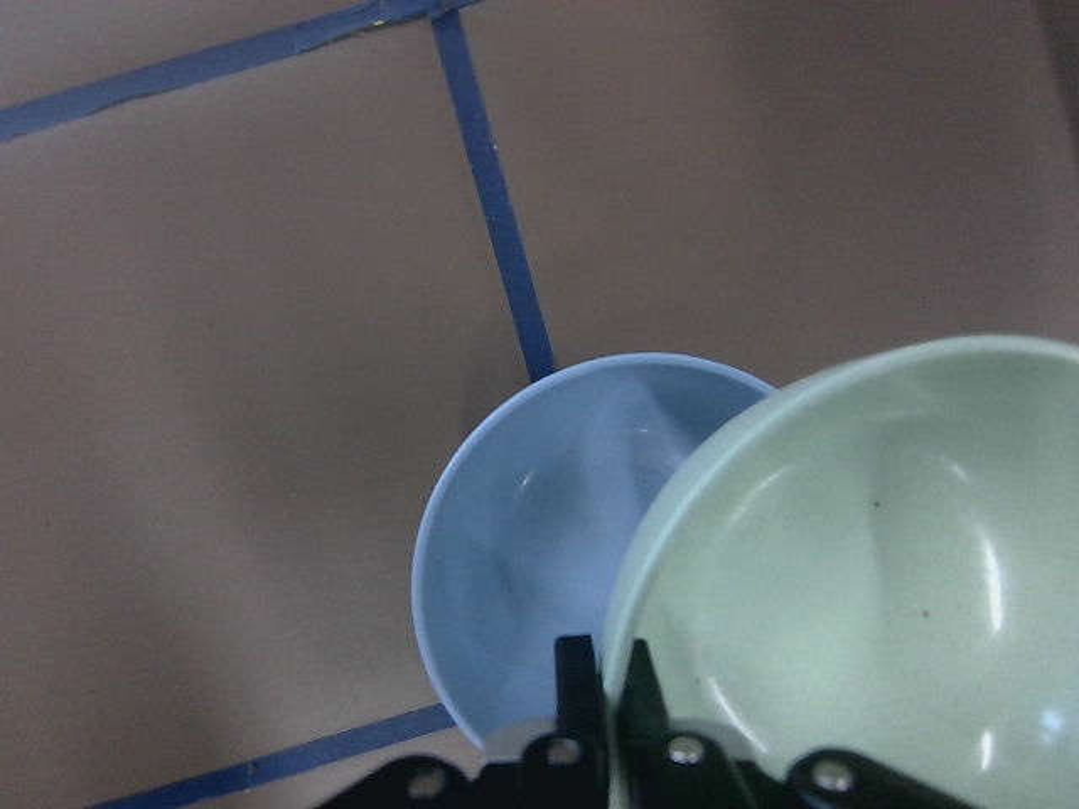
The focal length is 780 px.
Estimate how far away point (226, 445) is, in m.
0.27
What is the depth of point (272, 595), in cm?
28.0
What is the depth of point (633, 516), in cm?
27.8
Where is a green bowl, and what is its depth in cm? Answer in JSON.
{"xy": [877, 557], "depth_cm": 19.2}
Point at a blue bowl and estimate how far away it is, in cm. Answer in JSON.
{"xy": [525, 557], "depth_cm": 27.6}
